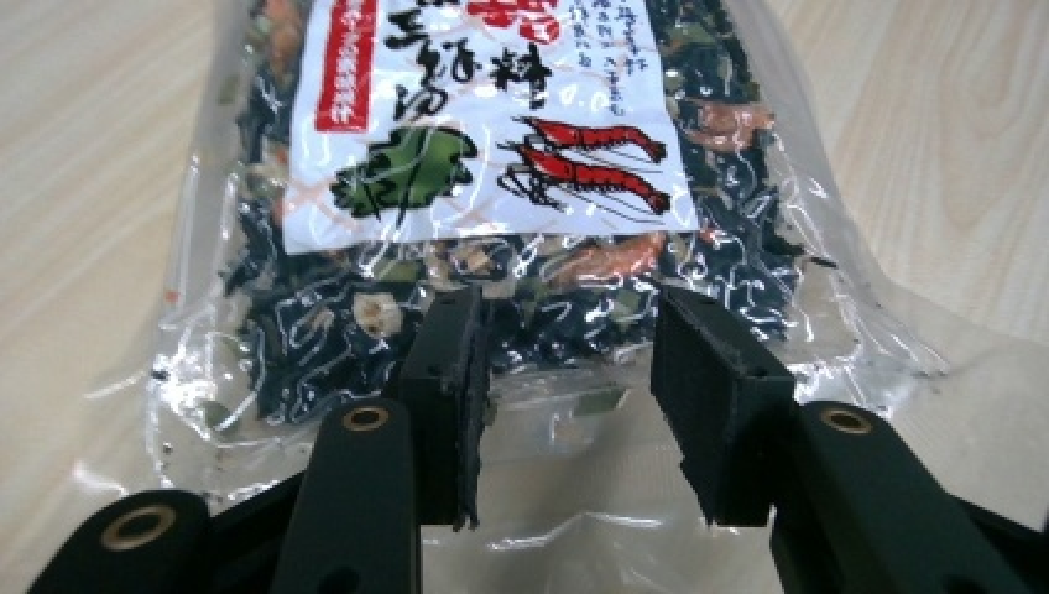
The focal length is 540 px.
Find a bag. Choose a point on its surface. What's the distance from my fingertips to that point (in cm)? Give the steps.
Where the fingertips would meet: pixel (570, 333), depth ≈ 11.4 cm
Bag: pixel (496, 186), depth ≈ 13.4 cm
Ahead = object depth - fingertip depth = 13.4 - 11.4 = 2.0 cm
Right of the fingertips ≈ -1.7 cm
Down from the fingertips ≈ -3.5 cm
Straight-line distance = sqrt(ahead^2 + right^2 + down^2) = sqrt(2.0^2 + (-1.7)^2 + (-3.5)^2) = 4.4 cm
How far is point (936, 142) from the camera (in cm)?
15.9
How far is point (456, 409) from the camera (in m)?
0.07
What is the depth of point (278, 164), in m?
0.14
